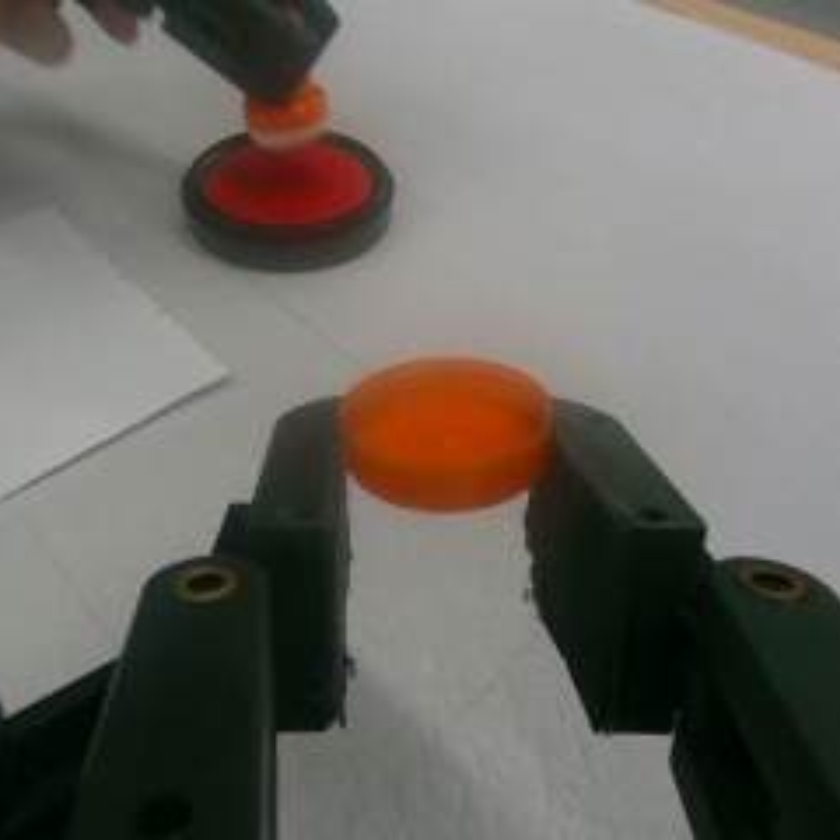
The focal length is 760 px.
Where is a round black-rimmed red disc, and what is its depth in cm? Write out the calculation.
Location: (288, 204)
Edges: (187, 203), (390, 203)
Size in the image = 390 - 187 = 203 px
Physical size: about 6.4 cm
Depth = focal length * physical size / size in the image = 760 * 6.4 / 203 = 24.0 cm
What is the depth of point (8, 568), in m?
0.162
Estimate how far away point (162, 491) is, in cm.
17.7
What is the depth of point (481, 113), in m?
0.308
